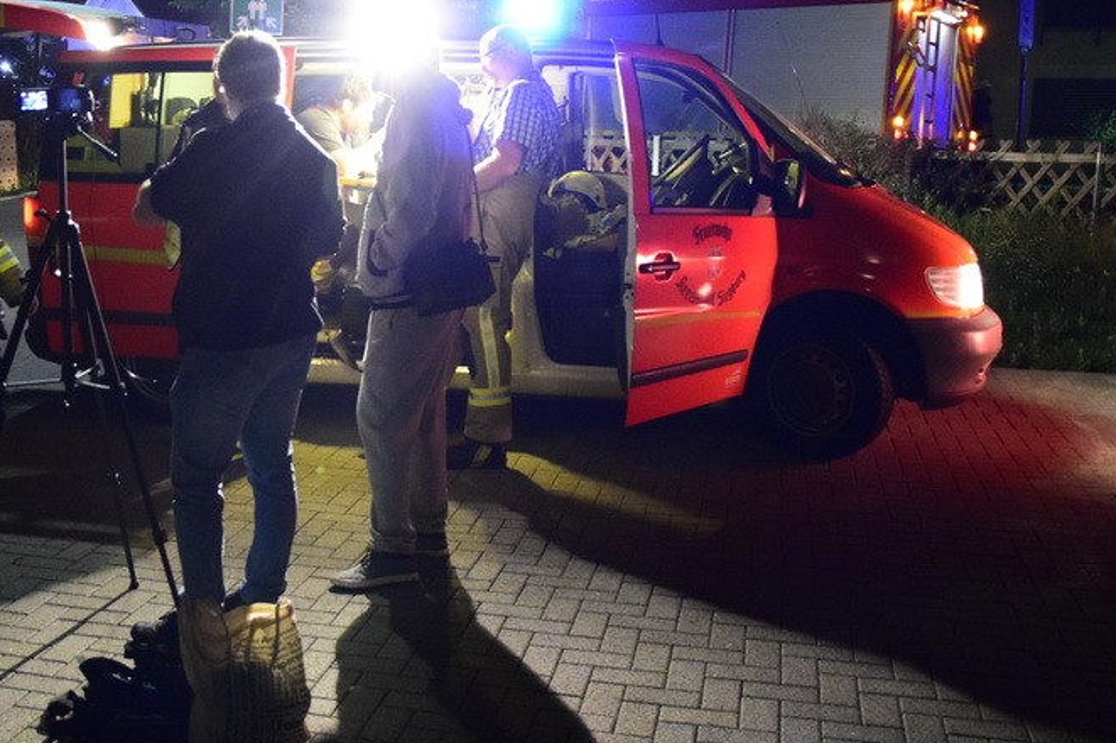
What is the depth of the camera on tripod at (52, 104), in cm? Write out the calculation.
Endpoints: (18, 102), (94, 102)
True span ≈ 28.0 cm
Apparent span = 94 - 18 = 76 px
Focal length ≈ 1540 px
Distance from the camera = focal length · true span / apparent span = 1540 · 28.0 / 76 = 567.4 cm
